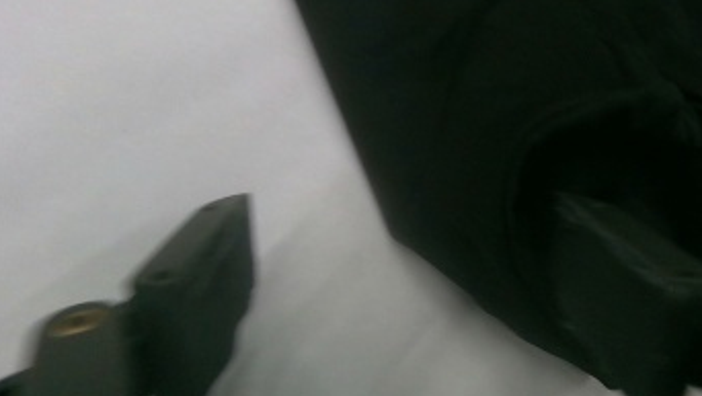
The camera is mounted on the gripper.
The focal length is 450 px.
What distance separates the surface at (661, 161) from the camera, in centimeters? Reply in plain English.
The surface at (661, 161) lies at roughly 17.0 cm from the camera.
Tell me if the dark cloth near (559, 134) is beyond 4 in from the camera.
Yes.
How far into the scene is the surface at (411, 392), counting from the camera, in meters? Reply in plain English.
The surface at (411, 392) lies at roughly 0.112 m from the camera.
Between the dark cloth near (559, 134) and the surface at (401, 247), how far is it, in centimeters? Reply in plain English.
The segment joining the surface at (401, 247) and the dark cloth near (559, 134) has a length of 8.4 cm.
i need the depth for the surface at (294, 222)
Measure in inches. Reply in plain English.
The depth of the surface at (294, 222) is 5.1 in.
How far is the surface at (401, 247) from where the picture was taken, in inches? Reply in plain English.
The distance from the camera to the surface at (401, 247) is 4.6 in.
